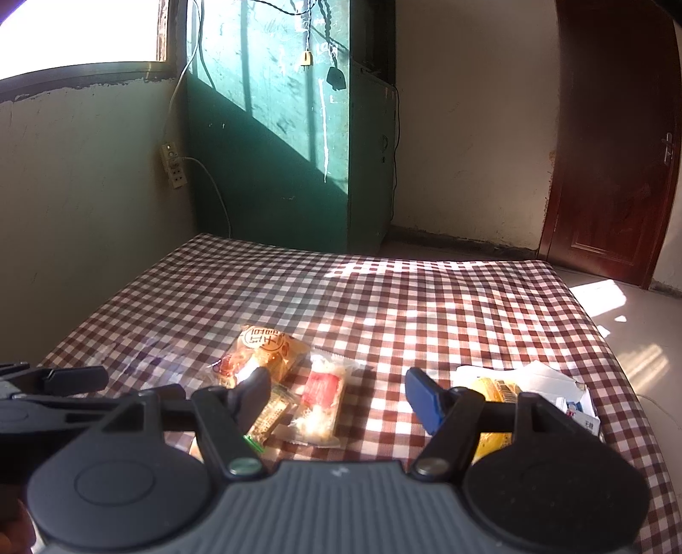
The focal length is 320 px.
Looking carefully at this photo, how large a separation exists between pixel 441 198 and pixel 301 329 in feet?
4.47

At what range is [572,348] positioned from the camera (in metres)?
0.37

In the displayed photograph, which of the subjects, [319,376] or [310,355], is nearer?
[319,376]

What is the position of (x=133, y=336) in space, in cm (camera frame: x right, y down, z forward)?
(-30.3, 5.6, 39.2)

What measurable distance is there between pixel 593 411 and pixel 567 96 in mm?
1612

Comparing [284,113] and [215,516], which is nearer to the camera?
[215,516]

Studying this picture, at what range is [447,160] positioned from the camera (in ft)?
4.65

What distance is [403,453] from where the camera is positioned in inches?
10.56

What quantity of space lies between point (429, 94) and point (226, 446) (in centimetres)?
162.7

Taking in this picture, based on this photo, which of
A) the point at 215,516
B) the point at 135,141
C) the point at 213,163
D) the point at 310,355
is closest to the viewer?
the point at 215,516

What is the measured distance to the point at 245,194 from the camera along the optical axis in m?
0.96

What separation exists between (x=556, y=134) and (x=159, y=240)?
181.3 centimetres

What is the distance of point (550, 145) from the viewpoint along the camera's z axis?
120.7 cm

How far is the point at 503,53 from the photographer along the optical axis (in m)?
1.03

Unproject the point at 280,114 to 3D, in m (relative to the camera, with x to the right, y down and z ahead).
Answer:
(-0.172, -0.523, 0.784)

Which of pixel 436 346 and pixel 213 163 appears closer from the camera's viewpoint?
pixel 436 346

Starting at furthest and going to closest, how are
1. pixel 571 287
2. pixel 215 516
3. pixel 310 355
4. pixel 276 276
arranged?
pixel 571 287 > pixel 276 276 > pixel 310 355 > pixel 215 516

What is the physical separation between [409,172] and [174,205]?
1.11 m

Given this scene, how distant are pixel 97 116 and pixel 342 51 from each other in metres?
0.68

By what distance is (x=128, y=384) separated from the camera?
0.32 m

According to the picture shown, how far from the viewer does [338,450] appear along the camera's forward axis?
0.896ft

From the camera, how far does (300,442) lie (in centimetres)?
26.7

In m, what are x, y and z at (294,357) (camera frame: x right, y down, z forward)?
(-0.052, 0.067, 0.356)
